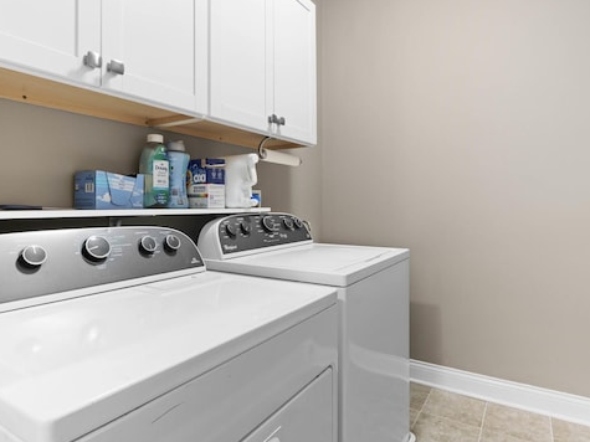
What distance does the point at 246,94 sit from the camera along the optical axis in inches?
59.2

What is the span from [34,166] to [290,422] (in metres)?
1.08

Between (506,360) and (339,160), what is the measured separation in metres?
1.62

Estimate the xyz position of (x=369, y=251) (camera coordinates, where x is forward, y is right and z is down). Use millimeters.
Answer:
(1666, 337, 137)

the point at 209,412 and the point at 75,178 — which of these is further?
the point at 75,178

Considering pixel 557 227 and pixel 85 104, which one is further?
pixel 557 227

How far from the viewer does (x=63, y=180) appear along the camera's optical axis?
1279mm

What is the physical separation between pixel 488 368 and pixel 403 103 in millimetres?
1695

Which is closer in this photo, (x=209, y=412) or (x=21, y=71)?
(x=209, y=412)

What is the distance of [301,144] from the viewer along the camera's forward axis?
6.58ft

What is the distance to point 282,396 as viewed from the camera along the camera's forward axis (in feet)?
2.64

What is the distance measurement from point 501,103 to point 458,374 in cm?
161

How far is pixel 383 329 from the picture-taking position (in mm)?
1374

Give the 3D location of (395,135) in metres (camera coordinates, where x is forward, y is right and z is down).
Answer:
(2.43, 0.66, -0.56)

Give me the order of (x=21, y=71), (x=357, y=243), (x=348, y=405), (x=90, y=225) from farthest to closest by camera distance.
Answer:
(x=357, y=243) → (x=90, y=225) → (x=348, y=405) → (x=21, y=71)

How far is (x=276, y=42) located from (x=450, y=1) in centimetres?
126

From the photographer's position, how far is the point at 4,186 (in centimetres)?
115

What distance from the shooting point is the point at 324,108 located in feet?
8.98

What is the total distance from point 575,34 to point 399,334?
178 centimetres

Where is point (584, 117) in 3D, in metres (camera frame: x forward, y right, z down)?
(1.85, 1.48, -0.53)

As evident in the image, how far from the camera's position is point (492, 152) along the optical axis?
6.90ft

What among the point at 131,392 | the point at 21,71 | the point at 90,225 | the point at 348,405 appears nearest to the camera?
the point at 131,392

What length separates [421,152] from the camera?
7.66ft
